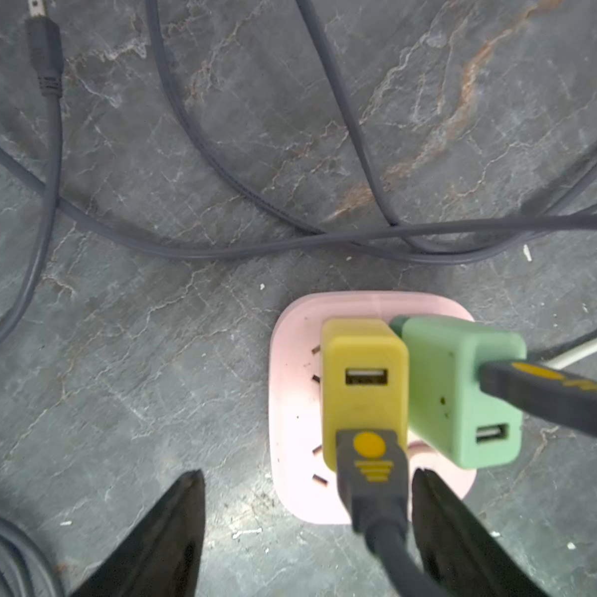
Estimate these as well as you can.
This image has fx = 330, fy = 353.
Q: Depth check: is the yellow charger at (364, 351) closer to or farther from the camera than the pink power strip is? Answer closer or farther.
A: closer
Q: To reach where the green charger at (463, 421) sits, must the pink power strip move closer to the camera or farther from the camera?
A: closer
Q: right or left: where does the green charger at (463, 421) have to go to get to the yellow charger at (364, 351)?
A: left
